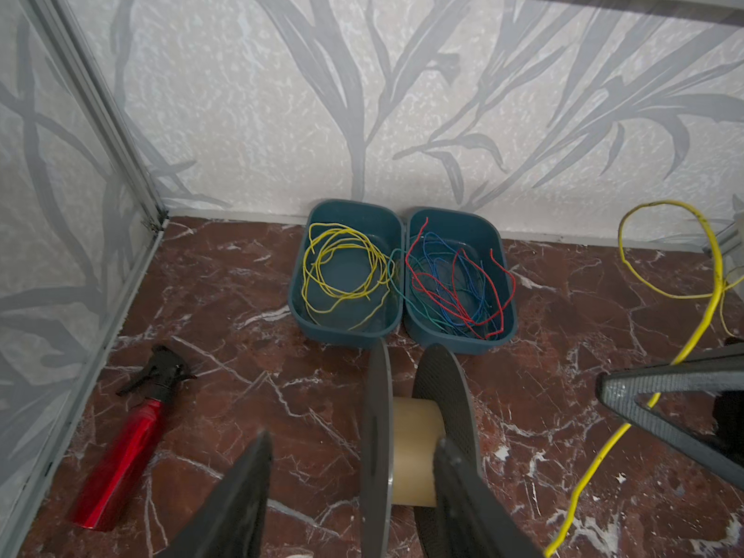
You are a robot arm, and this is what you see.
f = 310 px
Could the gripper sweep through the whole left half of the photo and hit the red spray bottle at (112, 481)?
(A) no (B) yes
B
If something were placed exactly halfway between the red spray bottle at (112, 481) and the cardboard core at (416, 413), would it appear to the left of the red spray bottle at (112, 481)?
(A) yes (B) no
B
